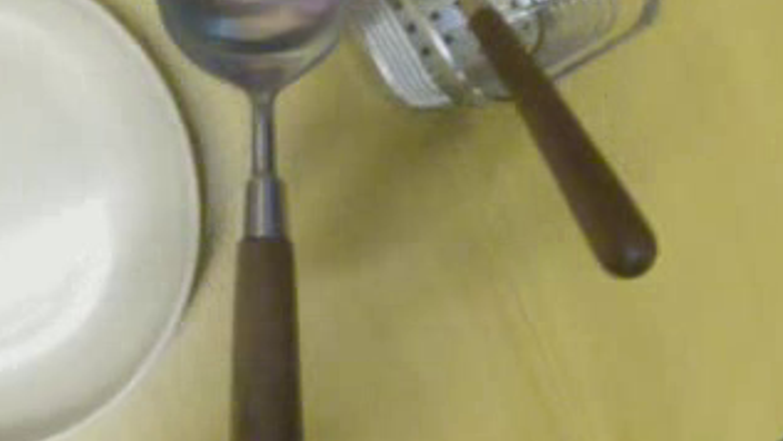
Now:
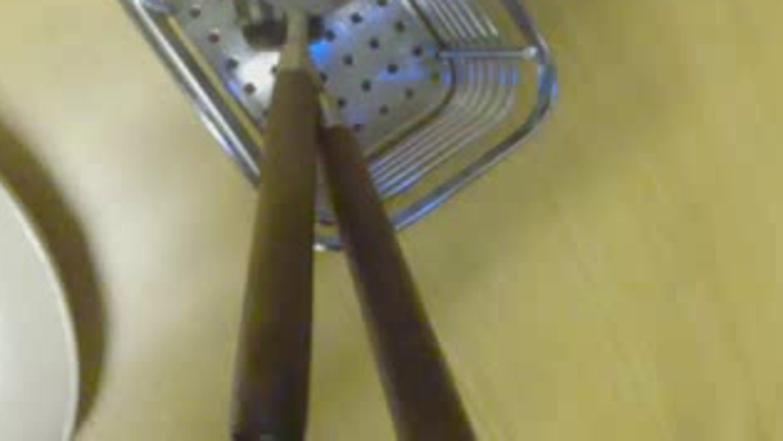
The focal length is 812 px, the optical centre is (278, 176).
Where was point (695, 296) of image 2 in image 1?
[724, 252]
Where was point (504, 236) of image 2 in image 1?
hidden
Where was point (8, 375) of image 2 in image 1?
[122, 262]
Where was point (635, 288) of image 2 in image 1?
[675, 239]
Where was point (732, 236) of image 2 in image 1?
[756, 202]
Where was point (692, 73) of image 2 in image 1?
[727, 56]
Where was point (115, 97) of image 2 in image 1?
hidden
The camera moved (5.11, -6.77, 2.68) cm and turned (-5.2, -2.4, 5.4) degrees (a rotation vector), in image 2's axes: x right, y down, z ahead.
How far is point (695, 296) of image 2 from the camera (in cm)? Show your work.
Same point in image 1: (724, 252)
Lens distortion: too large to triangulate
Estimated depth ≈ 30.7 cm
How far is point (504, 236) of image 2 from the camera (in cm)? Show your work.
Same point in image 1: hidden, so can't triangulate
Estimated depth ≈ 29.9 cm
